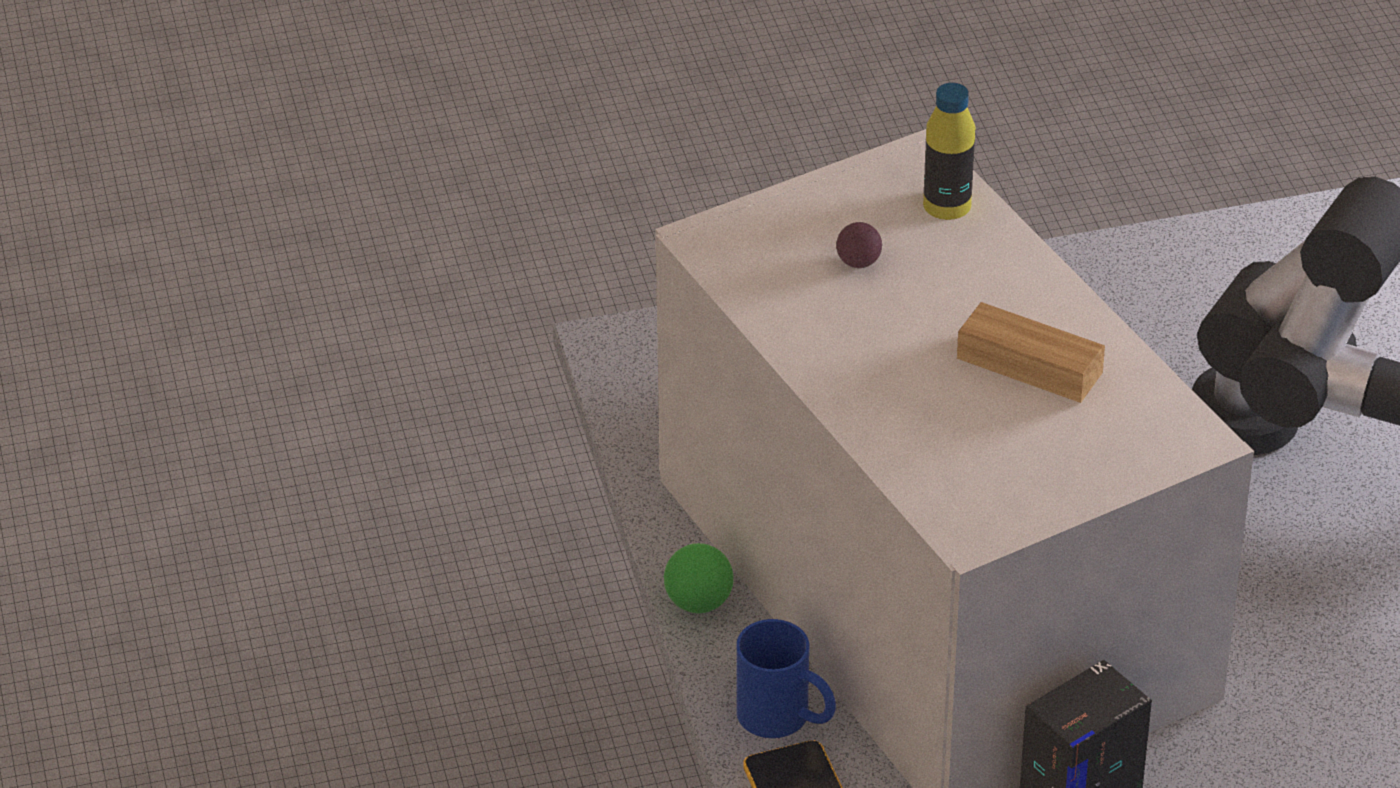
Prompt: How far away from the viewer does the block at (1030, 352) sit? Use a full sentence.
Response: The camera sees the block at (1030, 352) at a depth of 3.49 m.

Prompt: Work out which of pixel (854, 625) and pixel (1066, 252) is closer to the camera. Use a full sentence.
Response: Of pixel (1066, 252) and pixel (854, 625), the one nearer the lens is pixel (854, 625).

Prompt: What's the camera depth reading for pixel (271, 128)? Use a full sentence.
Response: Relative to the camera, pixel (271, 128) sits at a depth of 5.53 m.

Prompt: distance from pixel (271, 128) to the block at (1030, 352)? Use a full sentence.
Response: The estimated distance from the block at (1030, 352) to pixel (271, 128) is 2.26 m.

